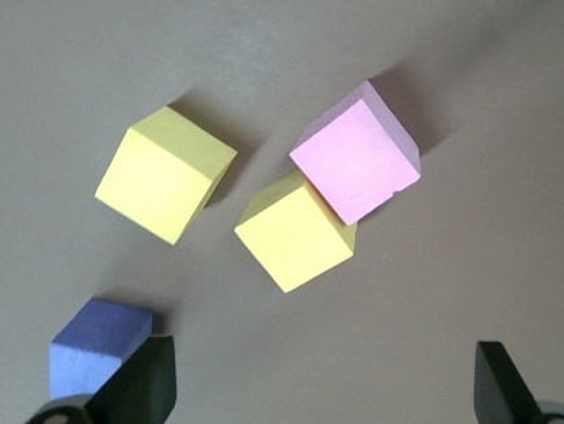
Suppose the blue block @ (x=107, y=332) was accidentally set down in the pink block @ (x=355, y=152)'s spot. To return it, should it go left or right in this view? Left
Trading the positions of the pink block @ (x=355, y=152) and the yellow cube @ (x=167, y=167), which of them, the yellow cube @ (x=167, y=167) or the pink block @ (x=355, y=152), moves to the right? The yellow cube
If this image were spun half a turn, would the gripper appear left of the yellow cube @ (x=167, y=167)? Yes
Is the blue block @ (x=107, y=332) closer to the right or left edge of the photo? Left
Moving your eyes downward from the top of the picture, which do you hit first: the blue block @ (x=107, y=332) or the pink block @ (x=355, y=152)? The pink block
